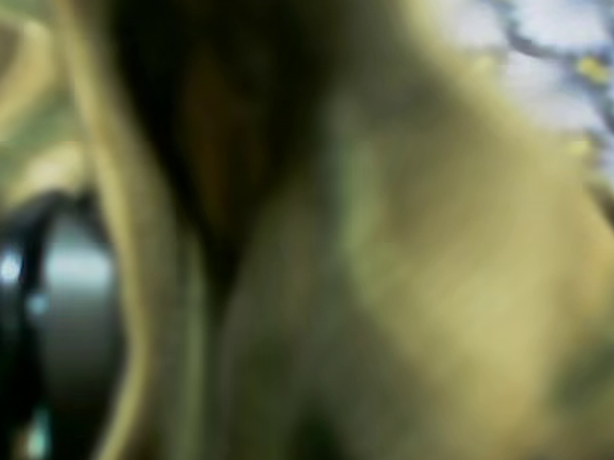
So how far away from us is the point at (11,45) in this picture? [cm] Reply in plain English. Maybe 22.5 cm.
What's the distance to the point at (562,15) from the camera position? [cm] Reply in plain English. Its depth is about 26.9 cm.
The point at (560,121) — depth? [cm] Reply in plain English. I'd estimate 26.0 cm.
